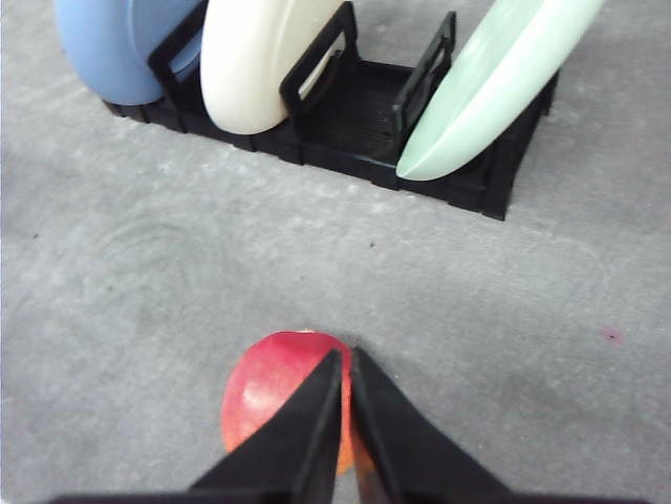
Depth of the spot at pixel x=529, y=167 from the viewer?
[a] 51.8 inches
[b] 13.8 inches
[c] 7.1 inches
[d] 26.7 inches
[b]
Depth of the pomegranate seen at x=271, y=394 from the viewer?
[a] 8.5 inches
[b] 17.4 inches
[a]
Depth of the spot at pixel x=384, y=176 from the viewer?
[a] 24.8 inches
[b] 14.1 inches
[b]
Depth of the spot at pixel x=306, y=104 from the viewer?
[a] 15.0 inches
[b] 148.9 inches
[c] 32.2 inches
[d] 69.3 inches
[a]
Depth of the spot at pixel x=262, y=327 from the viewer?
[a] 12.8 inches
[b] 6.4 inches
[a]
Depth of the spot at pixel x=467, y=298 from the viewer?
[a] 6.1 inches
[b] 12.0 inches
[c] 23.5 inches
[b]
